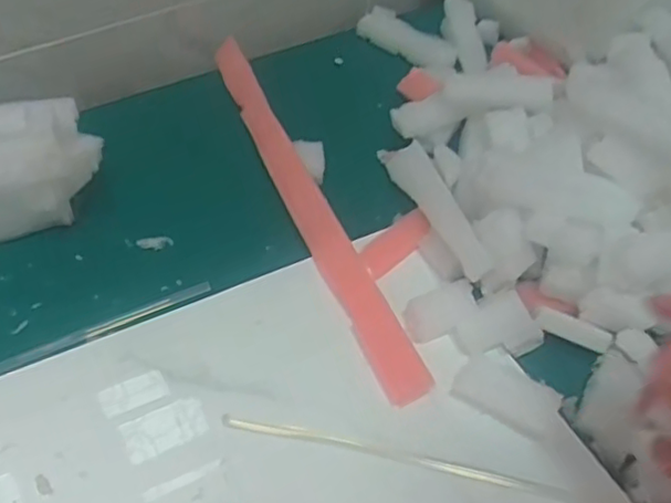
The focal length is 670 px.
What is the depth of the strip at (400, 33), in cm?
67.8
